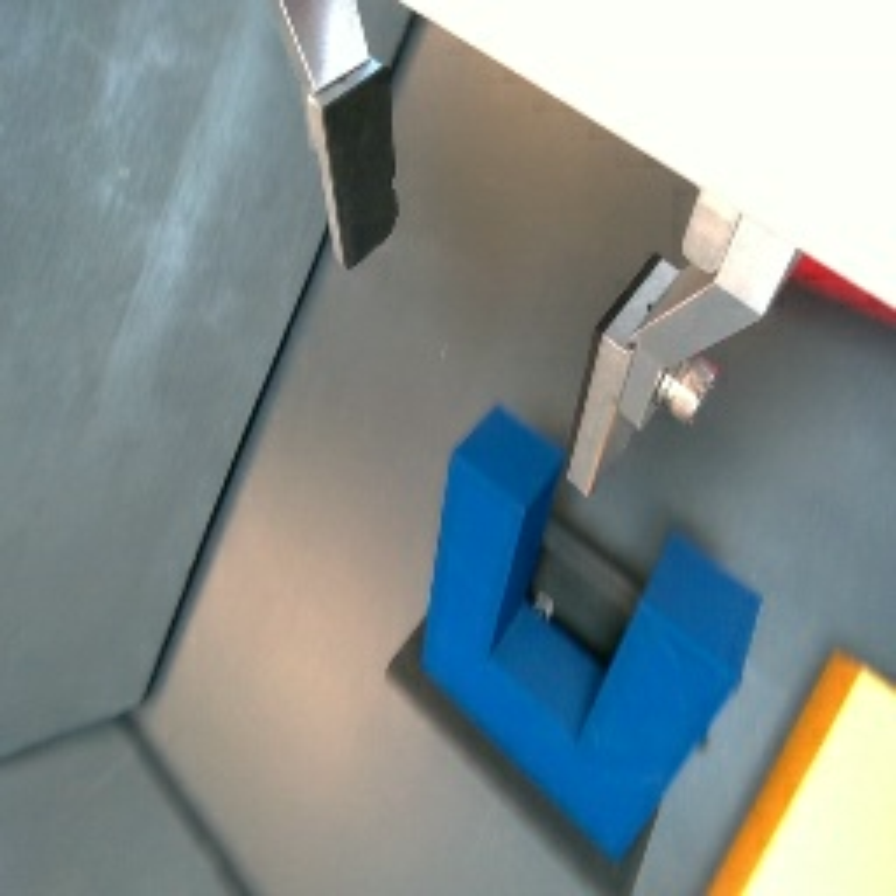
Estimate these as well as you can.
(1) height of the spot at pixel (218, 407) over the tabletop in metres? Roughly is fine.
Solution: ~0.02 meters
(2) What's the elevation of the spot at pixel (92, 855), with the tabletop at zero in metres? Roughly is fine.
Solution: ~0.04 meters
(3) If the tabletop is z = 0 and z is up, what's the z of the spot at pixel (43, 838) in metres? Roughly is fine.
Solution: ~0.05 meters
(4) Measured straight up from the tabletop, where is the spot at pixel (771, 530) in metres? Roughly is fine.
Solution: ~0.00 meters
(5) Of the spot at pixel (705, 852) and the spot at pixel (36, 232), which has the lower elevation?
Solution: the spot at pixel (705, 852)
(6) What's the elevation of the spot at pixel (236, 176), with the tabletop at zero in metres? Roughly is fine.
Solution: ~0.04 meters
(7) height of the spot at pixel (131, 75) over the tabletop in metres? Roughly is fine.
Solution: ~0.09 meters
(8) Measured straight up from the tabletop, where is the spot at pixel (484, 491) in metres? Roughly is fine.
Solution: ~0.09 meters
